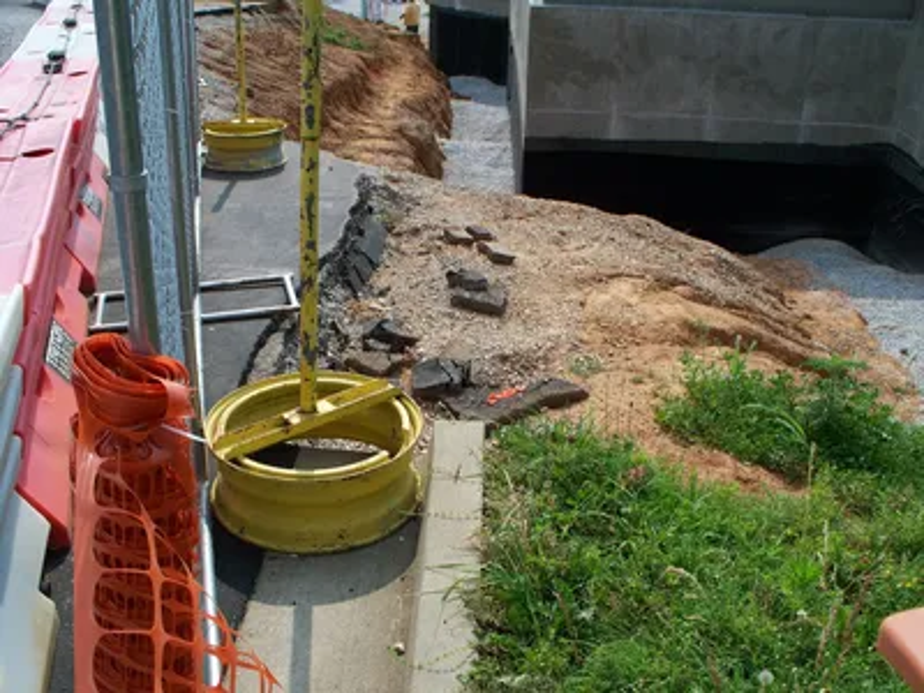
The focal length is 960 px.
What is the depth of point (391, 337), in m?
3.560
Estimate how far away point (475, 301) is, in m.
3.973
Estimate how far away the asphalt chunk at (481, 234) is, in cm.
496.5
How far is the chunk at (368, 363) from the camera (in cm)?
341.1
